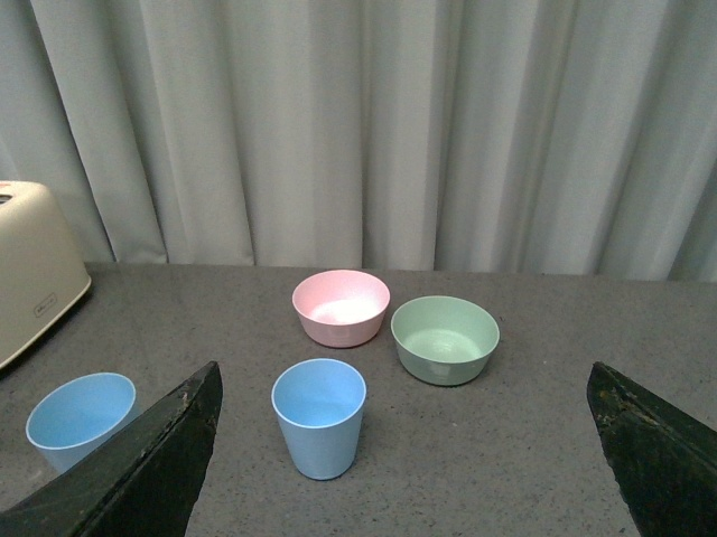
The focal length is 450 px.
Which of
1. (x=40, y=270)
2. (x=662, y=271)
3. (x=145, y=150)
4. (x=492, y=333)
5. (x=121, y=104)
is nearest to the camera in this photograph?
(x=492, y=333)

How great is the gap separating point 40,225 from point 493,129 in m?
0.591

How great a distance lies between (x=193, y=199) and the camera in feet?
2.110

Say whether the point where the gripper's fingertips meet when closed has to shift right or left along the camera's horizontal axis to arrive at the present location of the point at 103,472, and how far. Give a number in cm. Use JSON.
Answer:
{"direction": "left", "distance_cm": 4.6}

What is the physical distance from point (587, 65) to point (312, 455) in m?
0.572

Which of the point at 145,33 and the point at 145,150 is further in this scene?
the point at 145,150

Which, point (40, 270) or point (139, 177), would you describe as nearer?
point (40, 270)

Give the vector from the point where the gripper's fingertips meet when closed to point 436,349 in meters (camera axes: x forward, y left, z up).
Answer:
(0.432, -0.084, -0.068)

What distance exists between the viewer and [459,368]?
1.489 feet

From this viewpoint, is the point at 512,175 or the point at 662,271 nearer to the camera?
the point at 512,175

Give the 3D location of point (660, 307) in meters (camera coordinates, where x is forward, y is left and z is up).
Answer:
(0.613, -0.418, -0.046)

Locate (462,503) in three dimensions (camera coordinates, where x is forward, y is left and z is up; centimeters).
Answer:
(36.6, -8.5, -19.0)

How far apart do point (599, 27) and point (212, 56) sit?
1.571 ft

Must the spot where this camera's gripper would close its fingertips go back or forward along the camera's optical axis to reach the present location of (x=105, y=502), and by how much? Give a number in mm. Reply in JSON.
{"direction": "back", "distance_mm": 39}

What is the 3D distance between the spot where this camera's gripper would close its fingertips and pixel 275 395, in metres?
0.280

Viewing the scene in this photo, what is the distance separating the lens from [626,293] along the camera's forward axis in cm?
64.2

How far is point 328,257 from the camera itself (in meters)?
0.697

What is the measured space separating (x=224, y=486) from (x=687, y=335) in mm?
570

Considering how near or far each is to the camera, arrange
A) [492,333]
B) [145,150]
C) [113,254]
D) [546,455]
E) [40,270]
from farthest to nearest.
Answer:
[113,254] > [145,150] > [40,270] > [492,333] > [546,455]

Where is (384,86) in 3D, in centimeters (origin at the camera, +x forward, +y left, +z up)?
(58.0, -3.4, 24.5)

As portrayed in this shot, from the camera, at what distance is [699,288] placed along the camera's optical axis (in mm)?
652

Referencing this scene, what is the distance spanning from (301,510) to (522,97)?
21.08 inches

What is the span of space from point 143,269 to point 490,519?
0.600 metres

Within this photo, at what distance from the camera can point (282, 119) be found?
59.1cm

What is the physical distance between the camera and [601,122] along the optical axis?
58.7 centimetres

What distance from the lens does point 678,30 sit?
0.540 m

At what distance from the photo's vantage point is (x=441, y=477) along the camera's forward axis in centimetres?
38.7
